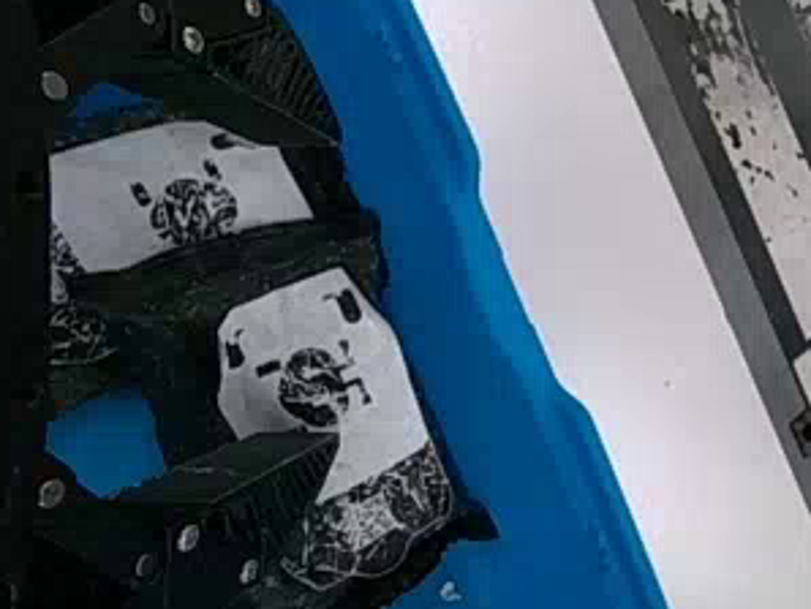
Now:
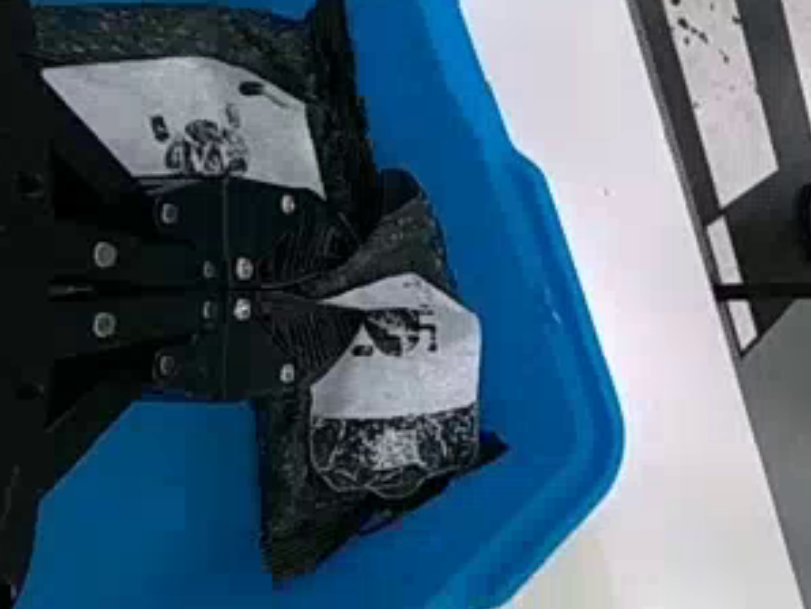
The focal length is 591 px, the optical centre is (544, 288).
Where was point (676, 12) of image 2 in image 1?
[738, 154]
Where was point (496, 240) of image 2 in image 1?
[545, 480]
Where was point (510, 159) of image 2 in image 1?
[555, 397]
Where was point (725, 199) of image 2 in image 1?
[810, 331]
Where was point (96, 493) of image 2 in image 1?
out of view
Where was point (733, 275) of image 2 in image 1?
out of view
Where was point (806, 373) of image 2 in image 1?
out of view
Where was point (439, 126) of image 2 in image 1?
[486, 369]
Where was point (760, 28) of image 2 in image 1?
out of view
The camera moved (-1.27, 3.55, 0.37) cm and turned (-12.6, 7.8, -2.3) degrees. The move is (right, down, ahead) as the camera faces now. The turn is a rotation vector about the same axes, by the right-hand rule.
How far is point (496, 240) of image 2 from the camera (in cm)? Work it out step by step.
Match in image 1: (545, 480)
Lens distortion: small
Corrected for the turn = (545, 480) rotated by (12.6, -7.8, 2.3) degrees = (461, 343)
Disparity in y = 343 - 240 = 103 px
Pixels from centre = 343 - 288 = 55 px
Depth = (focal length * move down - pixels from centre * move ahead) / disparity = (591 * 3.55 - 55 * 0.37) / 103 = (2098.05 - 20.35) / 103 = 2077.7 / 103 = 20.2 cm
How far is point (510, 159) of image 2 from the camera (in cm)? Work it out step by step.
Match in image 1: (555, 397)
Lens distortion: small
Corrected for the turn = (555, 397) rotated by (12.6, -7.8, 2.3) degrees = (473, 265)
Disparity in y = 265 - 159 = 106 px
Pixels from centre = 265 - 288 = -23 px
Depth = (focal length * move down - pixels from centre * move ahead) / disparity = (591 * 3.55 - (-23) * 0.37) / 106 = (2098.05 - (-8.51)) / 106 = 2106.56 / 106 = 19.9 cm
